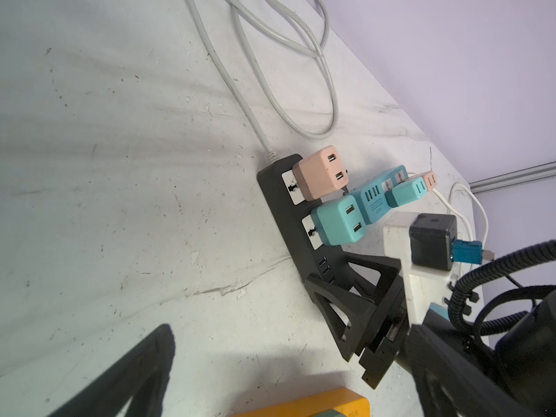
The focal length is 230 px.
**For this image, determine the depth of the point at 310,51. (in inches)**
14.0 in

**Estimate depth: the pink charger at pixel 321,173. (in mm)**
222 mm

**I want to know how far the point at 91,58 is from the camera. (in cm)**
19.8 cm

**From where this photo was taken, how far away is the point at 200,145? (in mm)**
235 mm

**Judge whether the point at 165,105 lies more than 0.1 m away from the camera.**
yes

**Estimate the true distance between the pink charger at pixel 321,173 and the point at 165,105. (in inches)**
6.2 in

